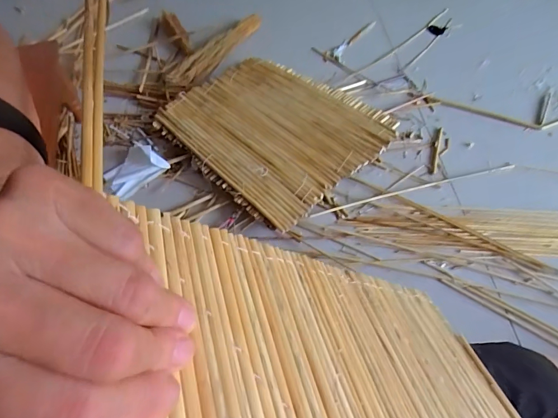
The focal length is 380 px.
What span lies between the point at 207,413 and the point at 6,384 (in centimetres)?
8.3

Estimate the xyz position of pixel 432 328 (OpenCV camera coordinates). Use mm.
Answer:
(166, 131, 423)

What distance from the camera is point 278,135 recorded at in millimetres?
936

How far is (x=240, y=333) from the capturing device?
0.654ft

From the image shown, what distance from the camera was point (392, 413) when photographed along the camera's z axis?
264 millimetres

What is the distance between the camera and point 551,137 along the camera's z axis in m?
0.965

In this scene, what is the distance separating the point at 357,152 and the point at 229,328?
76.6cm

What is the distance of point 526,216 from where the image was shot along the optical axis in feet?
2.759

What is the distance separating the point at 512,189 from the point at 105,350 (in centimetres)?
97.0

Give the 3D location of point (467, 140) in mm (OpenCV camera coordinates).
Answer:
(460, -169, 963)

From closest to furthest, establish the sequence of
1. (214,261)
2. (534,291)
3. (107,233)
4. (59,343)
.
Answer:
(59,343) → (107,233) → (214,261) → (534,291)

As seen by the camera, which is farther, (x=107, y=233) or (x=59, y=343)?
(x=107, y=233)

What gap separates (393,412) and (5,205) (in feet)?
0.868

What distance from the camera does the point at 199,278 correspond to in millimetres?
199

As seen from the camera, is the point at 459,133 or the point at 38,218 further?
the point at 459,133

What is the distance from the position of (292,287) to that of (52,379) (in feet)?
0.585

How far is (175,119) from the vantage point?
96.9cm

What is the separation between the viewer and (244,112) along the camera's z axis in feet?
3.226

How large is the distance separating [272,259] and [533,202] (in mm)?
832

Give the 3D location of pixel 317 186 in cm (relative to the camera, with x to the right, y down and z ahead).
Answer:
(8.3, -5.1, 85.0)

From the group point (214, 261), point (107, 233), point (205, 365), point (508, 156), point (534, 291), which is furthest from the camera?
point (508, 156)

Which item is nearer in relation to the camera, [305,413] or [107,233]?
[107,233]

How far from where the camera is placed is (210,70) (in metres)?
1.125
